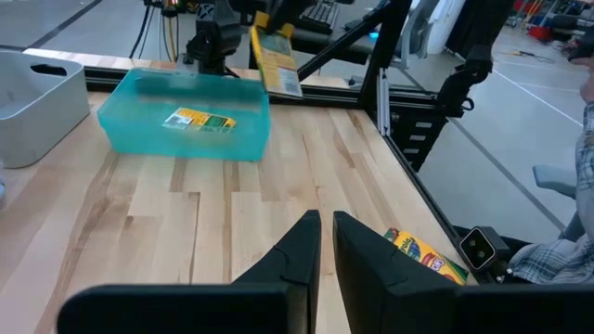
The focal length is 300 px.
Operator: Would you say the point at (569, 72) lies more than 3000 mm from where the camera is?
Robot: Yes
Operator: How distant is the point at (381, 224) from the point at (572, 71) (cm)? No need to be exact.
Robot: 532 cm
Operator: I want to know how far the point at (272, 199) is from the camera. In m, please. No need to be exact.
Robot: 0.45 m
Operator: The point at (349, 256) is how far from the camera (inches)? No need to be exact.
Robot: 3 in
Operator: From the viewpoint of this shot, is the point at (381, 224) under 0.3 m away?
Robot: No
